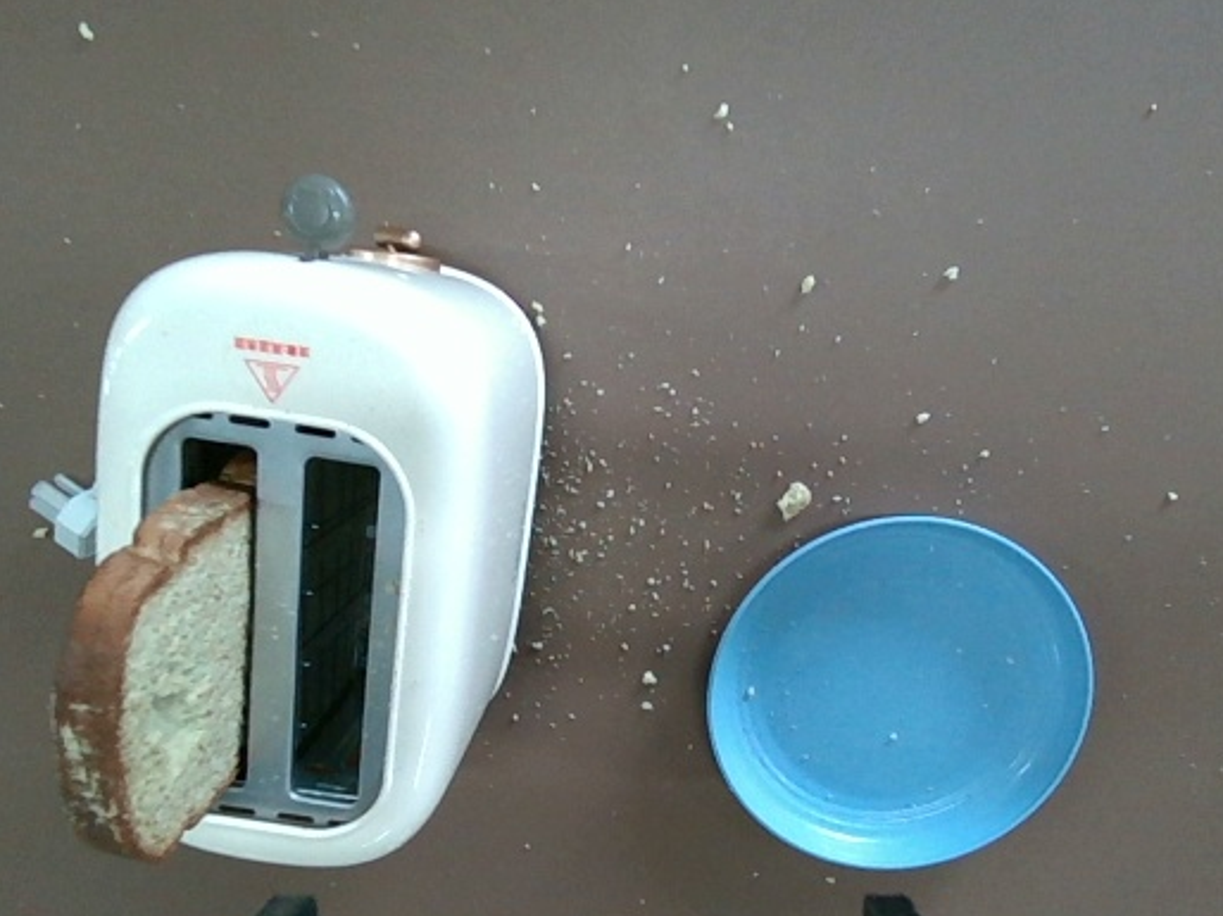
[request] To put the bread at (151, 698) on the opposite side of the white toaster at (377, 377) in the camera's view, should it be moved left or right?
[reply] right
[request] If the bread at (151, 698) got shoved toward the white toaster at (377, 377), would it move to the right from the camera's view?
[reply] yes
